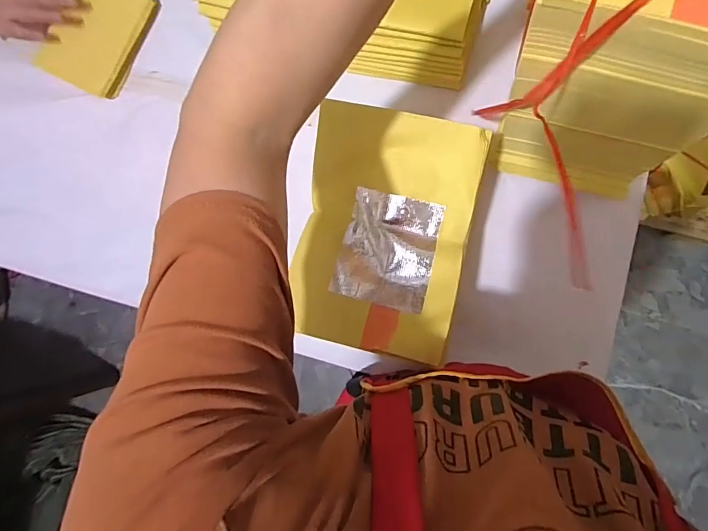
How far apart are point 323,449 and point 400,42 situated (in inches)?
17.81

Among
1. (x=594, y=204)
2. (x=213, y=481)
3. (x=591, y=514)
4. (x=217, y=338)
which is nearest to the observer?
(x=213, y=481)

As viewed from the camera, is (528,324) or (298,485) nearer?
(298,485)

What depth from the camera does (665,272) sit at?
4.317 feet

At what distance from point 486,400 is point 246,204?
0.646 feet

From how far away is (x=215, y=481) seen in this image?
6.59 inches

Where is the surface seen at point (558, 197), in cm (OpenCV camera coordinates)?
(26.1, -8.7, 51.9)

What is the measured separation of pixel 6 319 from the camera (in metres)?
1.82

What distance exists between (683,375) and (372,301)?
4.571 ft

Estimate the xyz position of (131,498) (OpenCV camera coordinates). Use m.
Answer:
(-0.077, 0.081, 0.168)

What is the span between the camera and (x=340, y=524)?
0.18 m

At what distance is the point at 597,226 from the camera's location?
1.678ft

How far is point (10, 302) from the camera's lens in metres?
1.84

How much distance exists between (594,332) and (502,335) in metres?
0.11

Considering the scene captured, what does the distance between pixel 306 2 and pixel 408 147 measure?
0.673ft

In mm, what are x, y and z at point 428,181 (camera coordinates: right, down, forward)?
(72, -80, 393)

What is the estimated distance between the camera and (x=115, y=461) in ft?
0.58

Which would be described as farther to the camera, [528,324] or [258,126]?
[528,324]

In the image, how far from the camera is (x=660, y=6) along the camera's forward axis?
215mm

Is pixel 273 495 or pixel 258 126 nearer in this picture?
pixel 273 495

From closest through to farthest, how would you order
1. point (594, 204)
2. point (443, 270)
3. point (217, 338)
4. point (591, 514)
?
point (217, 338) → point (591, 514) → point (443, 270) → point (594, 204)

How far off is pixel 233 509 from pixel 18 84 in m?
0.91

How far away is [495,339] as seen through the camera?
541 mm
